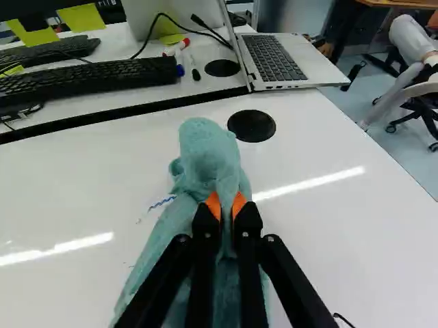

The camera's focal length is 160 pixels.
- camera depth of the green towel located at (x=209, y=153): 6.0 in.
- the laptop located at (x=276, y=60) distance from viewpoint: 16.1 in.
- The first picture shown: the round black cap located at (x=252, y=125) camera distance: 11.9 in.
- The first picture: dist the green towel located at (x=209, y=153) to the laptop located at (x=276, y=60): 15.5 in.
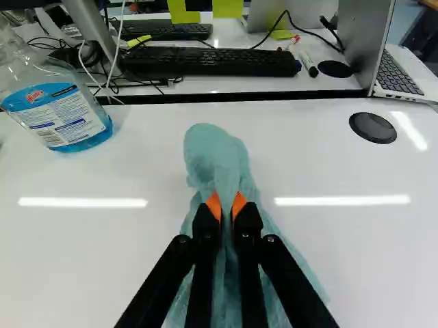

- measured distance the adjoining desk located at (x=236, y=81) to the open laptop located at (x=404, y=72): 17.5 in.
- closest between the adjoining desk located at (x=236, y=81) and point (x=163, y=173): Point (x=163, y=173).
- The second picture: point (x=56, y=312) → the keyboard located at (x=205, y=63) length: 19.4 in.
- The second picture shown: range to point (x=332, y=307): 6.8 in.
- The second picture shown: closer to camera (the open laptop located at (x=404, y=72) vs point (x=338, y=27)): The open laptop located at (x=404, y=72).
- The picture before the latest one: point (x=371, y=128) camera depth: 55.7 in.
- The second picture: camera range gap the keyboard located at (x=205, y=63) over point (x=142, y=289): 12.1 in.
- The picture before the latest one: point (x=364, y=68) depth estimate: 79.9 in.
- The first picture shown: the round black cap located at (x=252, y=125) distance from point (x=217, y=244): 9.3 in.
